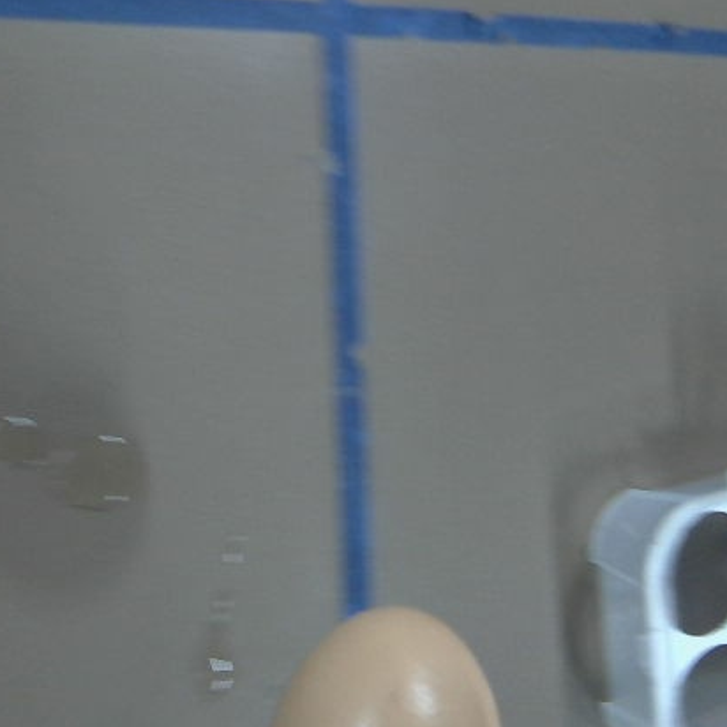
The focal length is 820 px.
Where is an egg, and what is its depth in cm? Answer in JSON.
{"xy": [387, 717], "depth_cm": 14.5}
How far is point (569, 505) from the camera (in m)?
0.29
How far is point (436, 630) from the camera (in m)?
0.16
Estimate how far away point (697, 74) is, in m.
0.30
